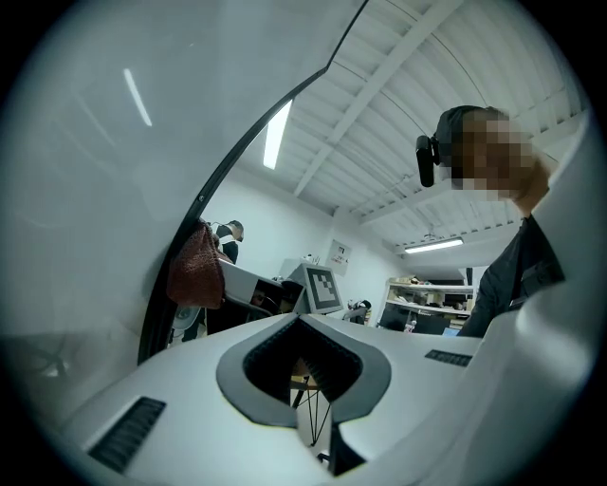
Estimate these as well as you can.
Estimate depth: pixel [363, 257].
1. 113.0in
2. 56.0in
1.
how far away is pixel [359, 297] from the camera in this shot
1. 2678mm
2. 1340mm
1.
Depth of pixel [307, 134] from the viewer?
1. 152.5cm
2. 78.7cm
1.
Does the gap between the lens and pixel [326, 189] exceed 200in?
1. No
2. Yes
1.
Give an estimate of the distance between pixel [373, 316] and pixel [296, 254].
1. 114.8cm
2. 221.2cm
2.
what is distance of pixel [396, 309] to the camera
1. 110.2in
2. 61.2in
1.
